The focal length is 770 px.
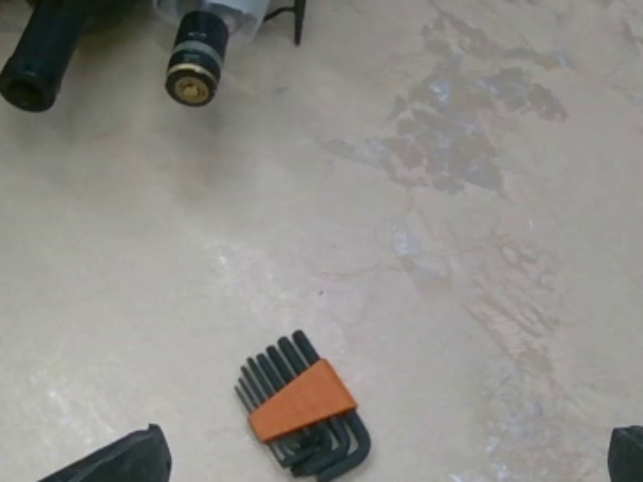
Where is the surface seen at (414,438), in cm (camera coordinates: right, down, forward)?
(4.7, 10.0, 38.2)

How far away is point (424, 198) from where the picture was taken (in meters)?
0.472

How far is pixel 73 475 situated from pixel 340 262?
332 mm

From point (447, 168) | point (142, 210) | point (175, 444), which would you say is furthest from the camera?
point (447, 168)

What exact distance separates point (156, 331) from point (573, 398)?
0.224 metres

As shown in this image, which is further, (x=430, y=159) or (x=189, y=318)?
(x=430, y=159)

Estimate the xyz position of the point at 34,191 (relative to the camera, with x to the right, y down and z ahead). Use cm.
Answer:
(-16.3, -2.8, 45.9)

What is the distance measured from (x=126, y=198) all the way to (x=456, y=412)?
226mm

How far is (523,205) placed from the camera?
47.2 centimetres

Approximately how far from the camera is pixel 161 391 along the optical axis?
1.286 ft

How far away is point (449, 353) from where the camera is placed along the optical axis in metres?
0.410

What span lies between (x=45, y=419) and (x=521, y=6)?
0.446 m

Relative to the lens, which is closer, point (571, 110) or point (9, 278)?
point (9, 278)

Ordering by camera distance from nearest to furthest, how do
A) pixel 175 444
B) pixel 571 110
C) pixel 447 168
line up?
pixel 175 444, pixel 447 168, pixel 571 110

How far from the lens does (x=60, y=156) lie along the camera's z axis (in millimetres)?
476

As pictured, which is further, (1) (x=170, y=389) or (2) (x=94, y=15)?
(2) (x=94, y=15)

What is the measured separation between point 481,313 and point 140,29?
1.008 feet

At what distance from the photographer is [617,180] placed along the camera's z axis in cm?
48.9

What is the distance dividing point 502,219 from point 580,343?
0.091 meters

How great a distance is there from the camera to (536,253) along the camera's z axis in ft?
1.483

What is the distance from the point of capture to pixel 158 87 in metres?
0.513

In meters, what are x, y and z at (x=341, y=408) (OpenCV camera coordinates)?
(0.011, 0.083, 0.379)

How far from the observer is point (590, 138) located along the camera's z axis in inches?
20.10
